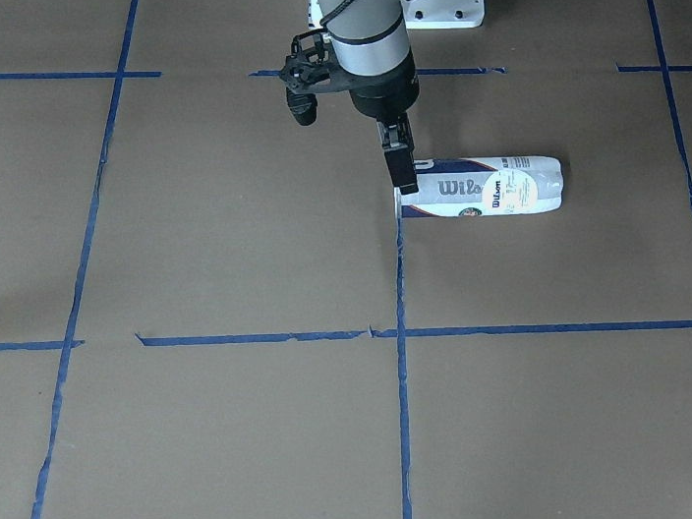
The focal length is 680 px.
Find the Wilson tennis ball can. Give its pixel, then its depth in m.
(476, 186), 0.857 m
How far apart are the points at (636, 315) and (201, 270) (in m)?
0.549
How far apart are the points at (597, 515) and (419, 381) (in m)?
0.250
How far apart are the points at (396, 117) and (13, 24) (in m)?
0.674
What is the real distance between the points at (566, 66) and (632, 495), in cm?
60.5
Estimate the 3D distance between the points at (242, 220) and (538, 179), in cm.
38.6
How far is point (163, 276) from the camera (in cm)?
84.5
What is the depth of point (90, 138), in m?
0.924
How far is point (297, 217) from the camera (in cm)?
88.7
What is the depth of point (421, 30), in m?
1.026
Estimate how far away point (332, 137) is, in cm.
94.3
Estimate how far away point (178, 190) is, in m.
0.896
